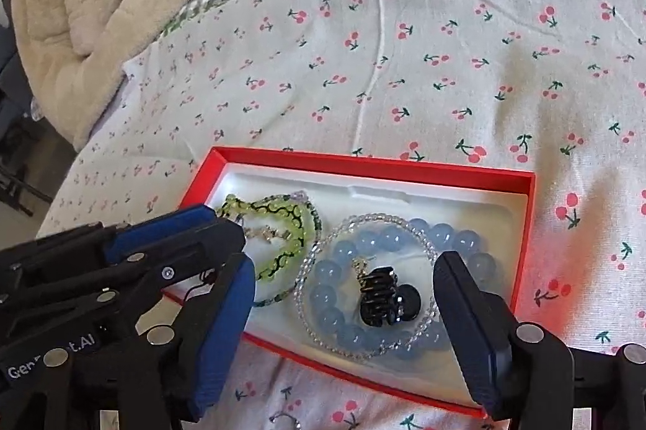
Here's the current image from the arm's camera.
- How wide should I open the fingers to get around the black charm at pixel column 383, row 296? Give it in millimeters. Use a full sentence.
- Edge to edge, the black charm at pixel column 383, row 296 spans 23 mm.
